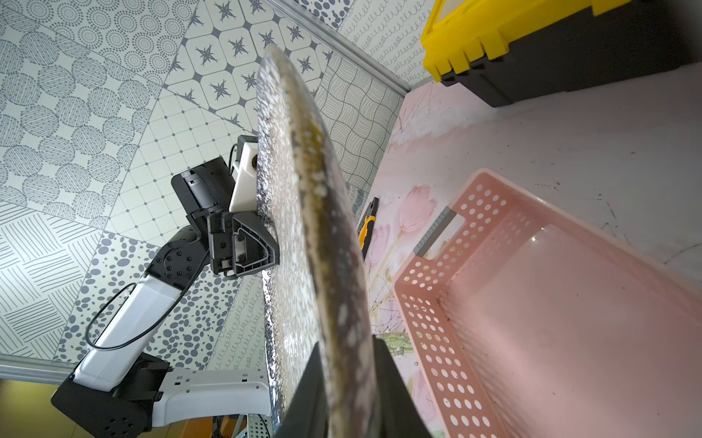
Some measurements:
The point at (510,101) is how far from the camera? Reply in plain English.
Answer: 397 mm, roughly.
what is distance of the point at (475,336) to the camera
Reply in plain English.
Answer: About 325 mm from the camera.
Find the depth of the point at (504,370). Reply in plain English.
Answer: Around 284 mm.
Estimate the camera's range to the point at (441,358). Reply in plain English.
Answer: Roughly 299 mm.
